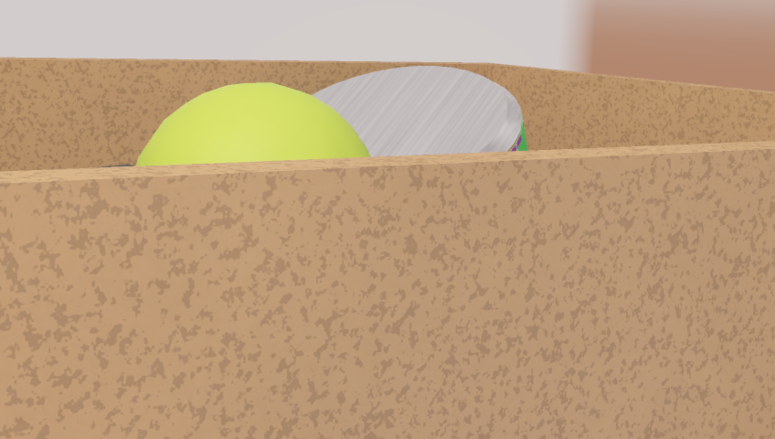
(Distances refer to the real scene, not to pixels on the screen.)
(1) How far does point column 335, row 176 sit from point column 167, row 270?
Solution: approximately 30 mm
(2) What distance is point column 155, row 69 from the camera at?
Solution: approximately 466 mm
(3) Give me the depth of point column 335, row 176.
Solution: approximately 207 mm
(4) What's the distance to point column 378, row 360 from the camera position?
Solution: approximately 218 mm
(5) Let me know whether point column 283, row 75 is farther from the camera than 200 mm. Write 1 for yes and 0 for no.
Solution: 1
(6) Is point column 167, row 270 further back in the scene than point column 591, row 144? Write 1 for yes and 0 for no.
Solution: 0
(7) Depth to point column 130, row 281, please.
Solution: approximately 189 mm
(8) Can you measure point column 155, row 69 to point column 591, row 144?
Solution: approximately 157 mm
